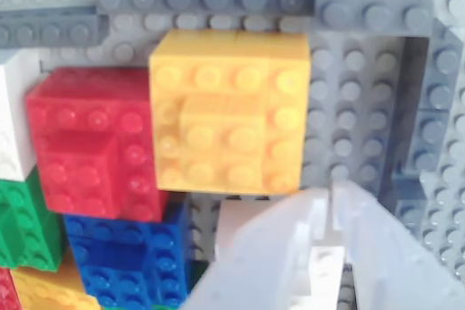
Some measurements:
Do you know how wide the orange Lego brick at (229, 89) is? Give it in mm. Leave out the unit.
=> 32
Give an estimate of the distance between the orange Lego brick at (229, 89) and the blue Lego brick at (132, 262). Give it in mm. Leave out the unit.
=> 51
